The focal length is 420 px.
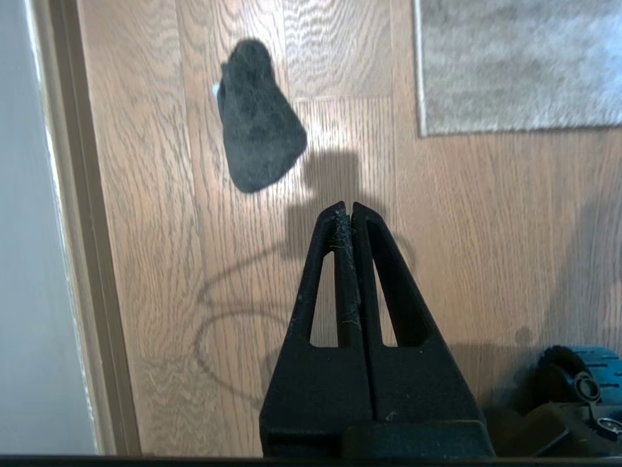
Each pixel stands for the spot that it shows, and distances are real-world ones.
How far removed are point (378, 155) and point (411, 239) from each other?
4.52 inches

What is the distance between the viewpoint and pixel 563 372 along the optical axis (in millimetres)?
493

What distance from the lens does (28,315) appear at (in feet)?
1.34

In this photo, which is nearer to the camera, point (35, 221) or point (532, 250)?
point (35, 221)

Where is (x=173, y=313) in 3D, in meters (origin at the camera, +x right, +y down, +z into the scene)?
(-0.181, 0.106, 0.557)

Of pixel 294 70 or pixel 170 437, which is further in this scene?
pixel 170 437

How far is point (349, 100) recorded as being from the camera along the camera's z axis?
0.52 m

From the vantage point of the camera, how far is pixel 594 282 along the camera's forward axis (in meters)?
0.55

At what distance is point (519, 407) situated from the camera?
1.896 ft

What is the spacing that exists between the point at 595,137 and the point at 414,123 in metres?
0.23

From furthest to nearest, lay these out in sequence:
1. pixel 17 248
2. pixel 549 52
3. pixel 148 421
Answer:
pixel 148 421, pixel 549 52, pixel 17 248

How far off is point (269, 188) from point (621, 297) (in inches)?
19.17

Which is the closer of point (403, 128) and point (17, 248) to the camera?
point (17, 248)

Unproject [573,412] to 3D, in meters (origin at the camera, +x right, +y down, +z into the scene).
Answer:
(0.241, 0.164, 0.383)

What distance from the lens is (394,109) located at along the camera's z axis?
519 mm

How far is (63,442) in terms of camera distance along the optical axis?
0.45 meters

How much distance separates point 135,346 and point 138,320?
0.04 m

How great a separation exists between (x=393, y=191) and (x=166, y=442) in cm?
46.3

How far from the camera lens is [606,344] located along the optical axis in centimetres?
56.6

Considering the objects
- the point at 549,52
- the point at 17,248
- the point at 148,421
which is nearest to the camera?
the point at 17,248

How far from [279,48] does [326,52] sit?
5.6 cm

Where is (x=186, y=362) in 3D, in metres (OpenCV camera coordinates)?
(-0.167, 0.174, 0.568)

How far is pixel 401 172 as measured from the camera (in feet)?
1.75
